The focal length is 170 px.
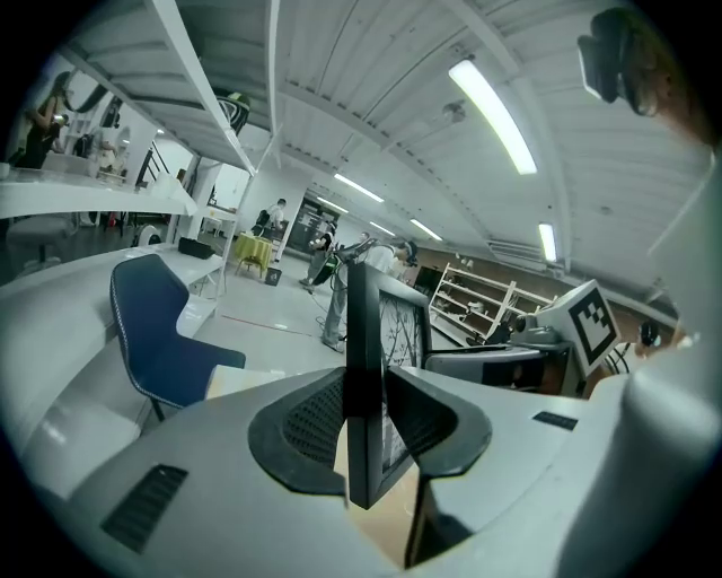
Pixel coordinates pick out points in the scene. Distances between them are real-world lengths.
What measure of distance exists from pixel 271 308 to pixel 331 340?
1021 mm

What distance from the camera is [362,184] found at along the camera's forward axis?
4.08m

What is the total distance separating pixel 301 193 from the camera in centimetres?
452.7

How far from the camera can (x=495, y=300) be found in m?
3.51

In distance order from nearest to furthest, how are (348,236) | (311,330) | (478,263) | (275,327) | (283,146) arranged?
1. (275,327)
2. (311,330)
3. (283,146)
4. (478,263)
5. (348,236)

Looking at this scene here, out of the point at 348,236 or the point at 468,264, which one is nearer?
the point at 468,264

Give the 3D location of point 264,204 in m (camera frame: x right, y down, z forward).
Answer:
(-2.871, -2.369, 4.222)

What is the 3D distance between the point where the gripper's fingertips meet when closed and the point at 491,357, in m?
0.10

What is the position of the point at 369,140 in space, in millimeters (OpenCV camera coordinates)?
(75, -2106, 2001)

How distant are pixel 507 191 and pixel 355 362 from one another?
124.47 inches

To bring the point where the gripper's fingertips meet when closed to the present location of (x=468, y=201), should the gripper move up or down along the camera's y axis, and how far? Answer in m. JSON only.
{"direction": "up", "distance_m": 1.678}

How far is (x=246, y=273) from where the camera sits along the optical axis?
2940mm

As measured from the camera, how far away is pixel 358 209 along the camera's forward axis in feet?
16.35

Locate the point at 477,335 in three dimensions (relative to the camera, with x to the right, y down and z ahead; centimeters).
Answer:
(259.8, 112.2, 340.2)

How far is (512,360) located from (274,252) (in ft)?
18.34

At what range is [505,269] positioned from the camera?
364.2 cm

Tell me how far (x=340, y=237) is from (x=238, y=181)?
11.400ft

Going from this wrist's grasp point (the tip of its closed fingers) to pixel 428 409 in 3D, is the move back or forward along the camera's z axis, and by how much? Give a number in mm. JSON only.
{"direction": "back", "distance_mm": 45}

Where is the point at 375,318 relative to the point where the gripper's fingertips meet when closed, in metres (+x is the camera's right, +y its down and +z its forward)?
(-0.001, -0.032, 0.005)

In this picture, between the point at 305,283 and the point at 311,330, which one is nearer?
the point at 311,330

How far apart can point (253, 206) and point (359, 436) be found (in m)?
5.65

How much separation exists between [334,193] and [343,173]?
1037mm

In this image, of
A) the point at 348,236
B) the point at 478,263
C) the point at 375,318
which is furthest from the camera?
the point at 348,236

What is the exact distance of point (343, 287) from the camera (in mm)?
1745

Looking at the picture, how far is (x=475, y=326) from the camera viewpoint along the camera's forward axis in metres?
3.77

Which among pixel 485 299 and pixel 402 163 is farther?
pixel 485 299

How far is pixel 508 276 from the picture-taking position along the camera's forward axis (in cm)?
355.7
